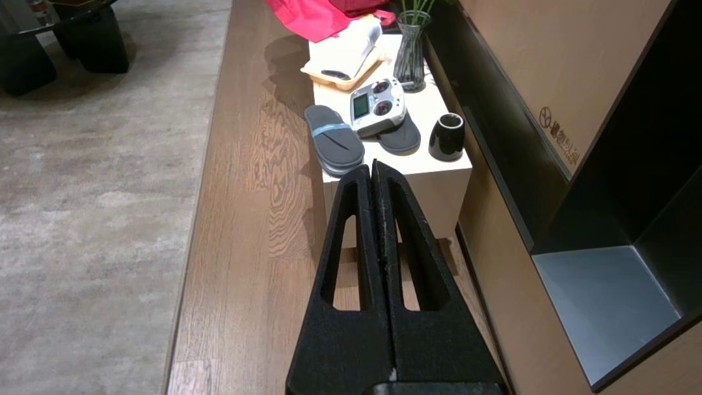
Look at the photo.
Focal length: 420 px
Distance between the low white cabinet at pixel <433, 183> and the white remote control at pixel <377, 105> please
[millimetres]
Answer:
261 millimeters
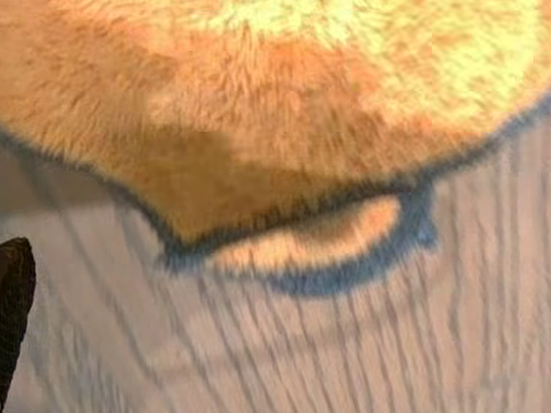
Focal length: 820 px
Distance between the spot at <42, 132> and the spot at <122, 82> please
[millimetres]
Answer:
19 millimeters
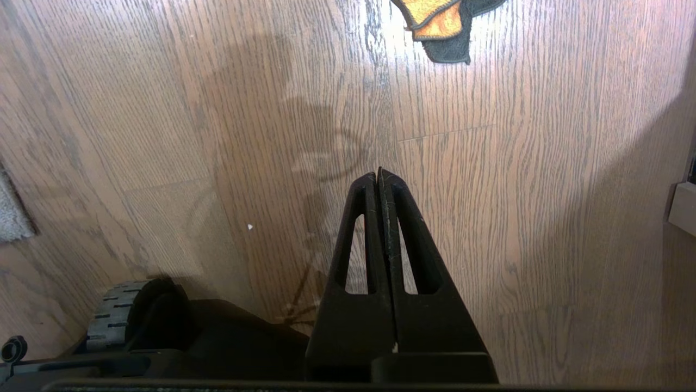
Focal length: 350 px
Distance between the cloth at pixel <437, 22> and the spot at <27, 194> please
[millimetres]
Answer:
585 millimeters
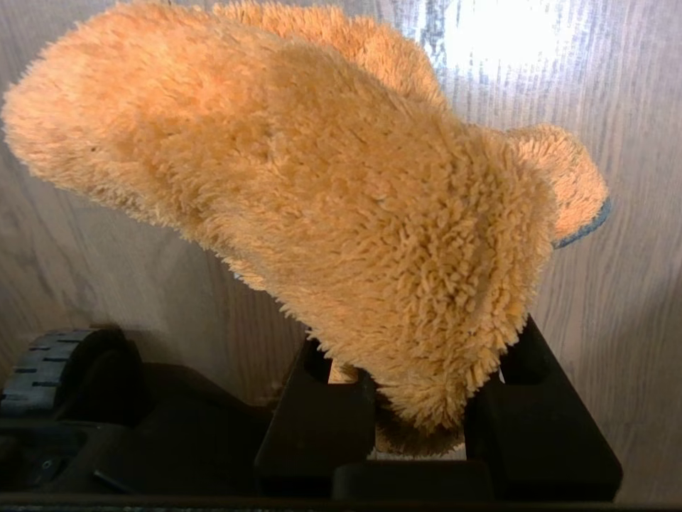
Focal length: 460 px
Distance between the spot at <643, 21> and the spot at <668, 400> please
[millimetres]
Answer:
433 millimeters
